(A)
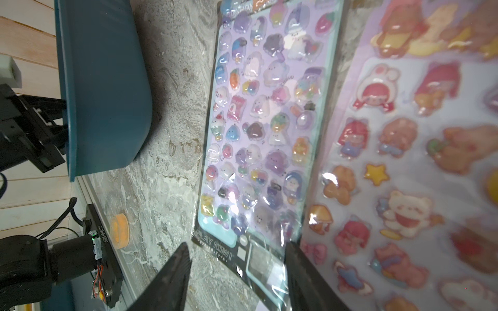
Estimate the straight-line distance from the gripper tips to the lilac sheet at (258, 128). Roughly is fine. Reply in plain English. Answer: Straight-line range from the fingertips to the lilac sheet at (258, 128): 7 cm.
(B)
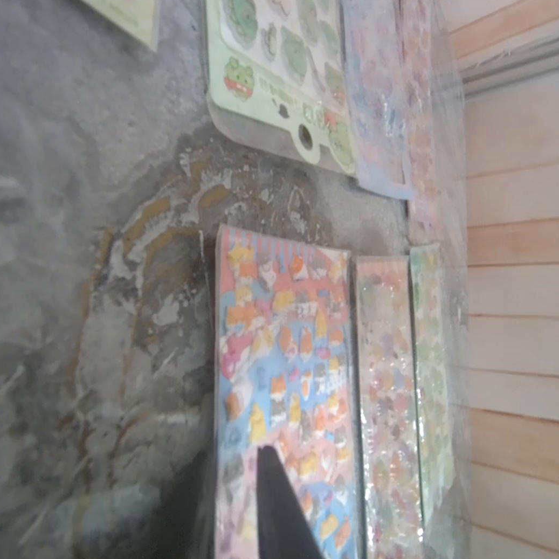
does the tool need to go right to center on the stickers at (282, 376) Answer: yes
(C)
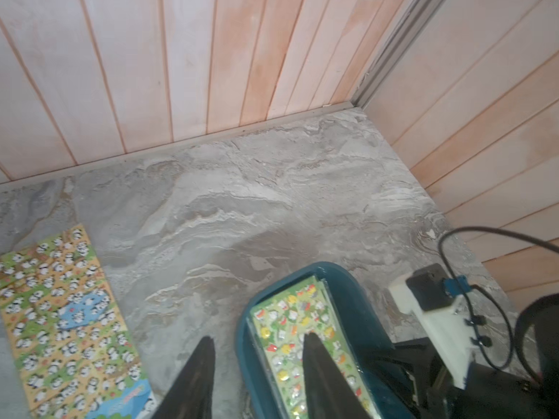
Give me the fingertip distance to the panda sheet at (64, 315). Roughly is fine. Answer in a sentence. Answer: The Euclidean distance from the gripper fingertips to the panda sheet at (64, 315) is 28 cm.
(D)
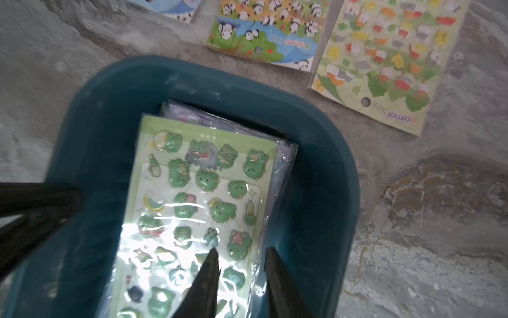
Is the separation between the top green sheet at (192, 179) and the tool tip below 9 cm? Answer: yes
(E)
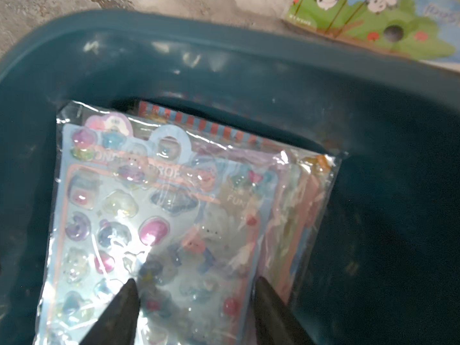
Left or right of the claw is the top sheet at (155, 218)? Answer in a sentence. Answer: Compared with the jaws, the top sheet at (155, 218) is off to the left.
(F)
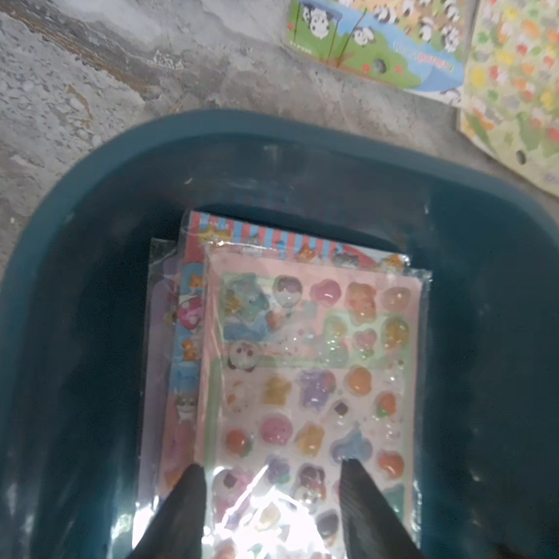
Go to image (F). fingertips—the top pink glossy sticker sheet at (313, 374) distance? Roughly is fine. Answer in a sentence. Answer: The Euclidean distance from the gripper fingertips to the top pink glossy sticker sheet at (313, 374) is 3 cm.
